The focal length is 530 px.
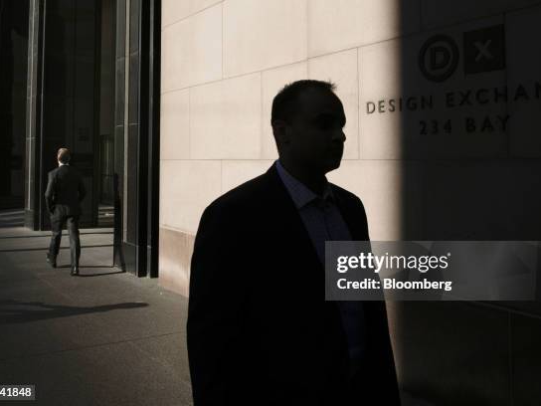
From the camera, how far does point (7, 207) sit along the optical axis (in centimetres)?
2356

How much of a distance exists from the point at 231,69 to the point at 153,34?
2844 mm

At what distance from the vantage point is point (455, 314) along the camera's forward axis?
4.36 m

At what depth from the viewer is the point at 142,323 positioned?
6688 millimetres

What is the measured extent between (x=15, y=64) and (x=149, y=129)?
17.0 m

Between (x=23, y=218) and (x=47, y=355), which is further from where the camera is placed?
(x=23, y=218)

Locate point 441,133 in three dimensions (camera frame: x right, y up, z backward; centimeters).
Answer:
(143, 58, -449)

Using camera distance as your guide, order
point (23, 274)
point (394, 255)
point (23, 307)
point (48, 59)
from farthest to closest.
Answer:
1. point (48, 59)
2. point (23, 274)
3. point (23, 307)
4. point (394, 255)

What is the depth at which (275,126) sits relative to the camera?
7.60 ft

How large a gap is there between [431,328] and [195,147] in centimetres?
485

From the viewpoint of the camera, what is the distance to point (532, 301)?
3906mm

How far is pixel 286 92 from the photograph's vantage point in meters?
2.27

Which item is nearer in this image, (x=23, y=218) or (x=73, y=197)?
(x=73, y=197)

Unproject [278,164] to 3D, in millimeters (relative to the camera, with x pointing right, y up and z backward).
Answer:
(37, 167, -2326)

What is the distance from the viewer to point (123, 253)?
33.5ft

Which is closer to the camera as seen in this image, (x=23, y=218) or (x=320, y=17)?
(x=320, y=17)

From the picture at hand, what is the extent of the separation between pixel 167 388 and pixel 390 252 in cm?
237

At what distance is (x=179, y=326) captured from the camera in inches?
260

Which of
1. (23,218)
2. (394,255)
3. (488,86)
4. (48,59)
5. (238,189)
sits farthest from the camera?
(23,218)

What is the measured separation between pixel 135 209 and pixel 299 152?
798cm

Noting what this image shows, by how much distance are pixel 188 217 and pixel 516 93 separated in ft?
17.9

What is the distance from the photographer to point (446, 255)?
449 cm

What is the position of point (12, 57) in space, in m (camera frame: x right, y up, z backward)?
(-11.23, 6.34, -23.25)
